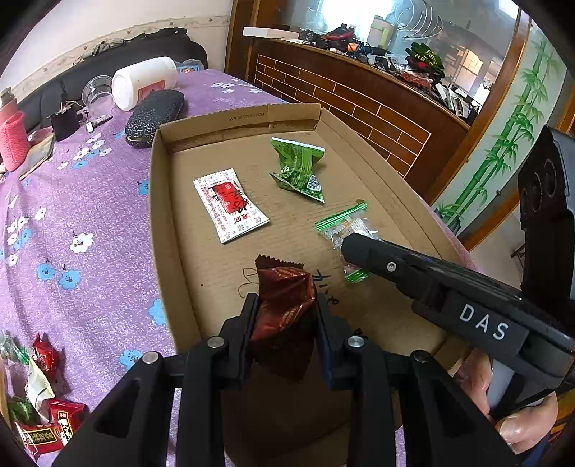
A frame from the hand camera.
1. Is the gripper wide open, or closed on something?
Closed on something
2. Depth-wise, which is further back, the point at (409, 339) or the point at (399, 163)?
The point at (399, 163)
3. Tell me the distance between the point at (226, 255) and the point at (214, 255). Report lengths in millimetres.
9 mm
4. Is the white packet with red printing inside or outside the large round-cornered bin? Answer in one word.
Inside
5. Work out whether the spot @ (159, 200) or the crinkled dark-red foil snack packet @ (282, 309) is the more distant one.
The spot @ (159, 200)
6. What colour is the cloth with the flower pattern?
Purple, with blue and white flowers
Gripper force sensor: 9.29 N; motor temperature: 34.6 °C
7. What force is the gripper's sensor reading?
The gripper force sensor reads 9.29 N.
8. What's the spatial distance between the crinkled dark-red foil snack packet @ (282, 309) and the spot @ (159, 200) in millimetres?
121 mm
